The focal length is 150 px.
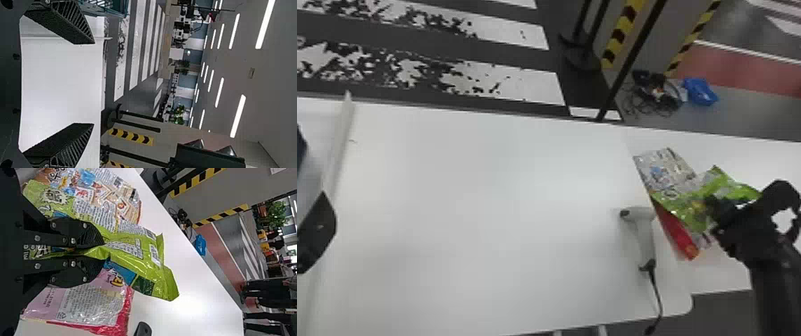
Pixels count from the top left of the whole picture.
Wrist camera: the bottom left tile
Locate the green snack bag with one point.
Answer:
(140, 252)

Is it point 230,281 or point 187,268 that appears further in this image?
point 230,281

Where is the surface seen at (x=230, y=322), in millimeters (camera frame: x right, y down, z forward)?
(407, 365, 775)

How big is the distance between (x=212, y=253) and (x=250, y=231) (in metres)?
6.27

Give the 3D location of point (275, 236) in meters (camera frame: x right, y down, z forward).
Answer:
(7.535, -0.872, 9.107)

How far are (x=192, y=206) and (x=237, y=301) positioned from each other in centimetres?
255.1

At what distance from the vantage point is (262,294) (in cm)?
328.1

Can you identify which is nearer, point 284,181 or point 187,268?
point 187,268

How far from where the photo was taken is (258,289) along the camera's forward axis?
3.38 metres

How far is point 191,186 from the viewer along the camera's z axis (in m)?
1.98

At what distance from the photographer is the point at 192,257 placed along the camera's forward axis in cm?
63.5

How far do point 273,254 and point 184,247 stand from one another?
10.69m

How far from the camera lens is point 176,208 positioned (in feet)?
7.24

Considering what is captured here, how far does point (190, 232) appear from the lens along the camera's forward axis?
7.289ft

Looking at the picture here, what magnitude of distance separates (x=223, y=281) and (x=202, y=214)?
1572 millimetres

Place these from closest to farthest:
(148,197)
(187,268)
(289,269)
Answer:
(148,197) → (187,268) → (289,269)

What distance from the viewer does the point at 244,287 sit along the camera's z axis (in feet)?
12.09

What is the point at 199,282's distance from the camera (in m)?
0.63
